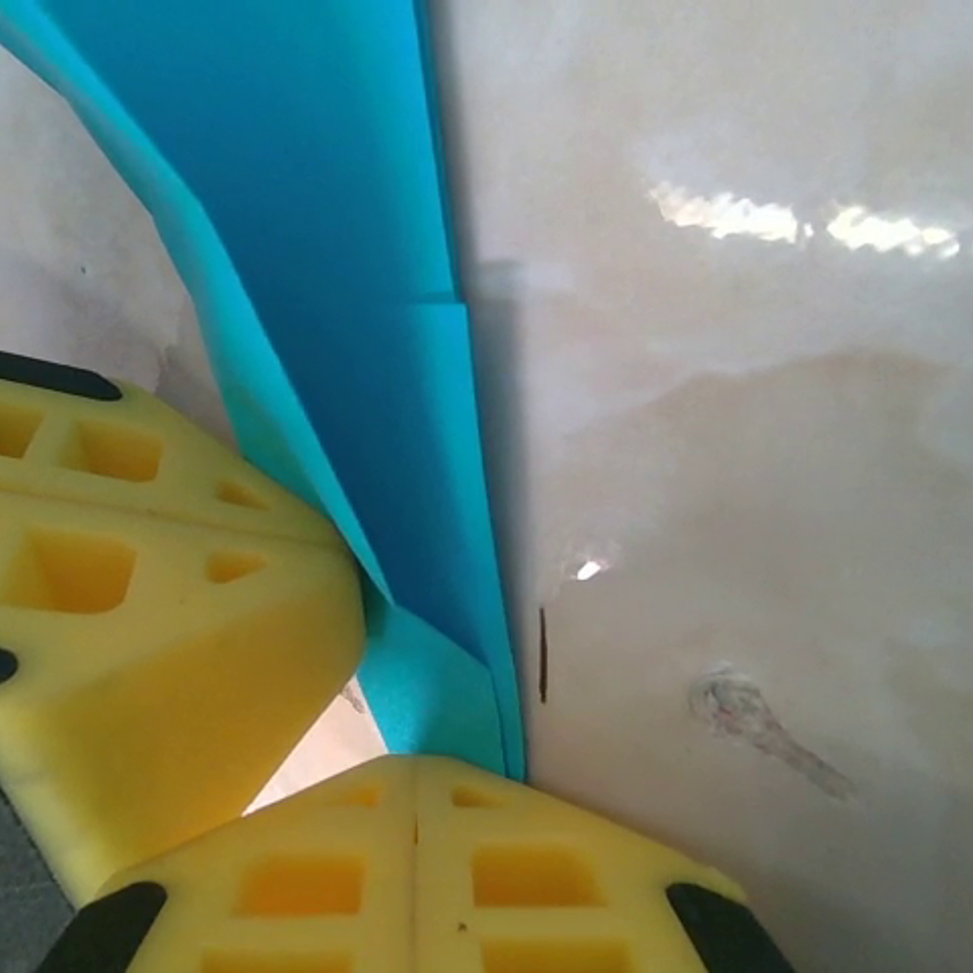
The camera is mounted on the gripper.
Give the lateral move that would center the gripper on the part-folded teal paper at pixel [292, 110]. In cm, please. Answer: 1.1 to the left
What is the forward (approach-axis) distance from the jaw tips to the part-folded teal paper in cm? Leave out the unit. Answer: 0.7
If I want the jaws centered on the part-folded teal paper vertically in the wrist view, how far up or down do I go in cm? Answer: 7.3 up
